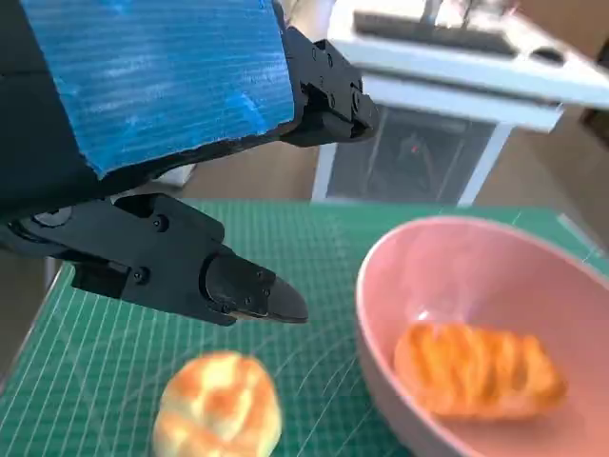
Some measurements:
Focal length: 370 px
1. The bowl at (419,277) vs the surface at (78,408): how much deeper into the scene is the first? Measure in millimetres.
Approximately 63 mm
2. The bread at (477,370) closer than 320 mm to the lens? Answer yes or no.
Yes
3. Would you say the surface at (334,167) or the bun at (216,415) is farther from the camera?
The surface at (334,167)
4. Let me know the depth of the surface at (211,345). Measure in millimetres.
Approximately 283 mm
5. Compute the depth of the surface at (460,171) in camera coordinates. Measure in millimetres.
Approximately 1481 mm
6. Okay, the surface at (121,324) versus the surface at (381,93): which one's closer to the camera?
The surface at (121,324)
